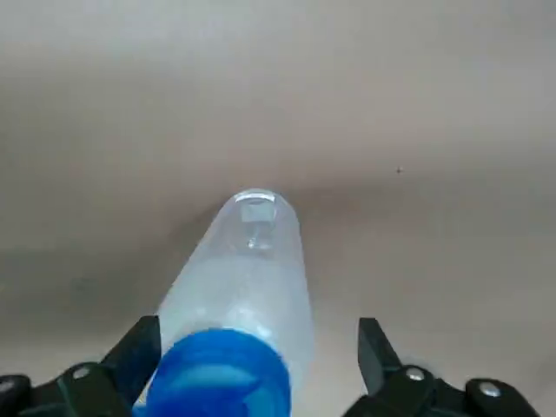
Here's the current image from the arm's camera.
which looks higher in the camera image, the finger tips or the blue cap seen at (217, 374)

the finger tips

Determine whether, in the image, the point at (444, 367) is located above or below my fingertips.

below

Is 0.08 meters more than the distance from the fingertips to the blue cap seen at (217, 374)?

yes

